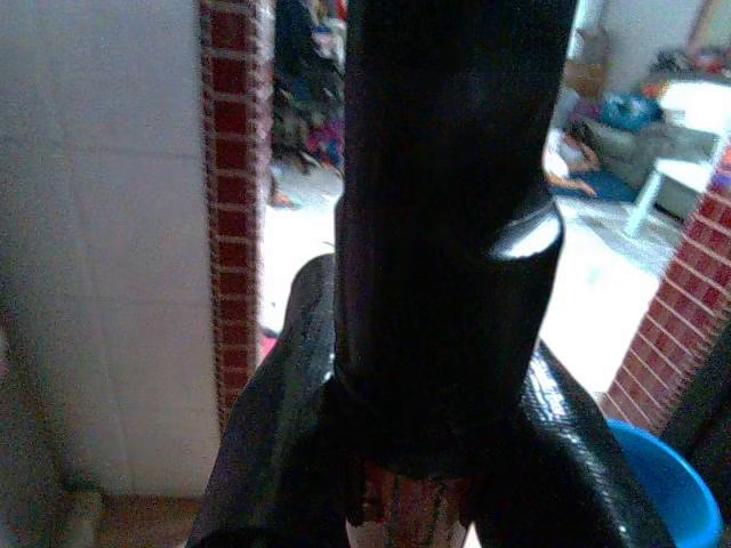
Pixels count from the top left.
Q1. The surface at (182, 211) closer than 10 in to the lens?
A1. no

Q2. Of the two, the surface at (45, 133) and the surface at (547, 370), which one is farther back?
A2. surface at (45, 133)

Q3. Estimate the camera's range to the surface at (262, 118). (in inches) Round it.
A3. 24

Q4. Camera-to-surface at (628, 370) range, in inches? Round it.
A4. 42

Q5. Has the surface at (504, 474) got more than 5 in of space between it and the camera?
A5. no

